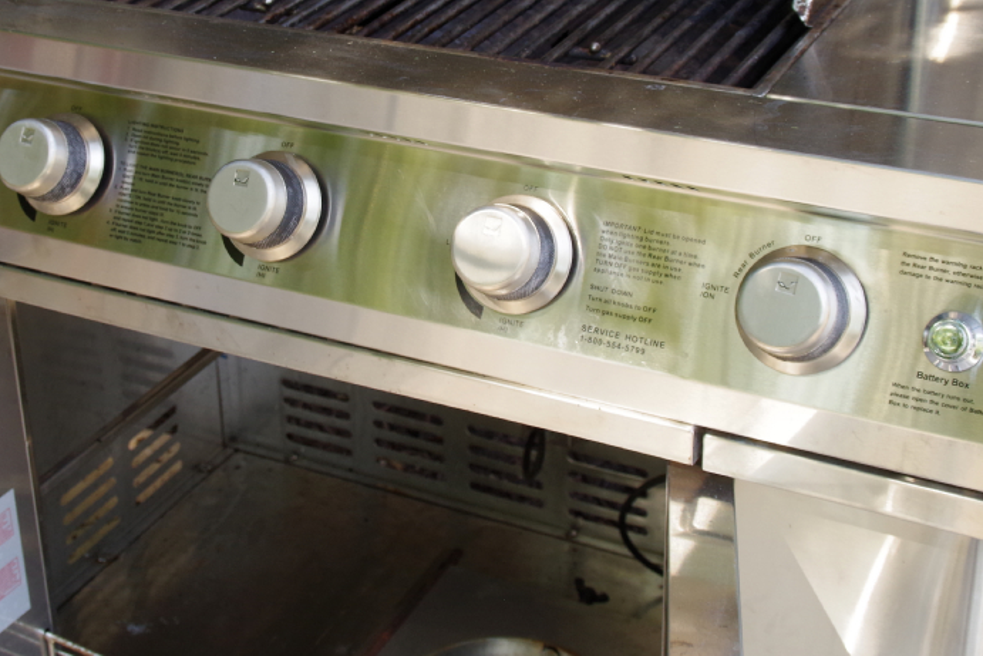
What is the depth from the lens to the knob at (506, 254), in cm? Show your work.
Opposite edges: (451, 254), (575, 254)
True size across the line of sight ~ 7.3 cm
Size in pixels = 575 - 451 = 124 px
Focal length ~ 1740 px
Depth = focal length * true size / size in pixels = 1740 * 7.3 / 124 = 102.4 cm
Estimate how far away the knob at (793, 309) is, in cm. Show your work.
Opposite edges: (734, 309), (867, 309)
True size across the line of sight ~ 7.2 cm
Size in pixels = 867 - 734 = 133 px
Depth = focal length * true size / size in pixels = 1740 * 7.2 / 133 = 94.2 cm
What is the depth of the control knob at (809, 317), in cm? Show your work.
Opposite edges: (734, 310), (867, 310)
True size across the line of sight ~ 7.2 cm
Size in pixels = 867 - 734 = 133 px
Depth = focal length * true size / size in pixels = 1740 * 7.2 / 133 = 94.2 cm
